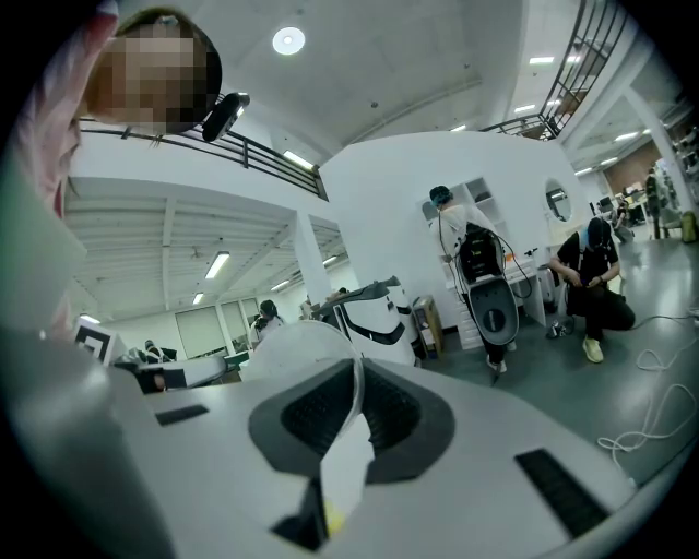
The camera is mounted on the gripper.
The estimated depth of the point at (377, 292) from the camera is 132 cm.
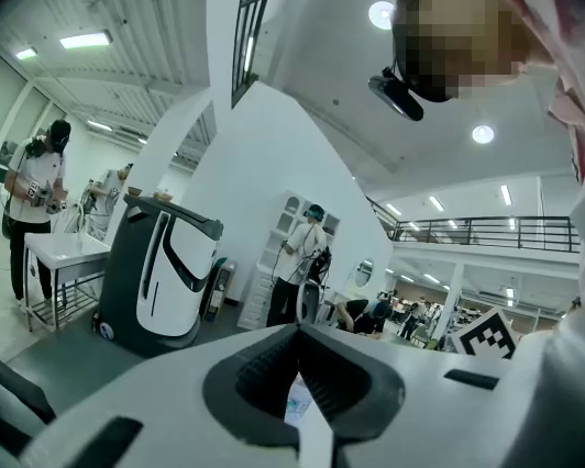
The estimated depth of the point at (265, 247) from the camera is 218 cm.
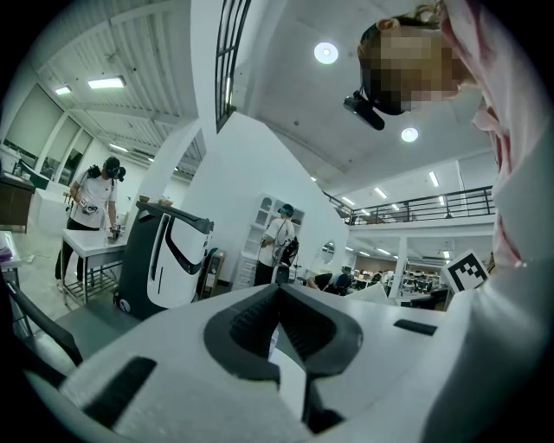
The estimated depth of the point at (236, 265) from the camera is 209 cm.
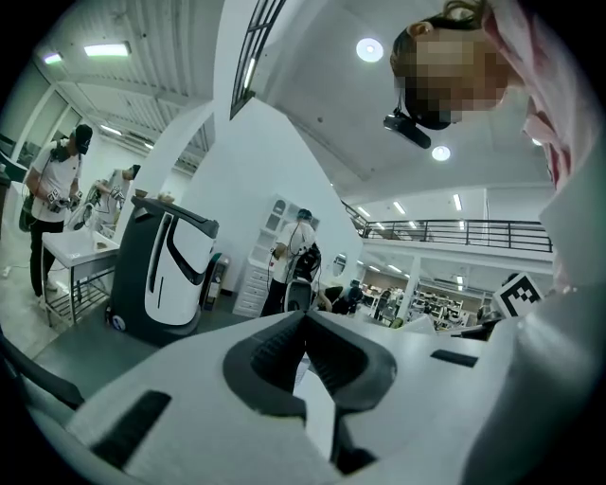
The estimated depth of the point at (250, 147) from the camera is 214 cm.
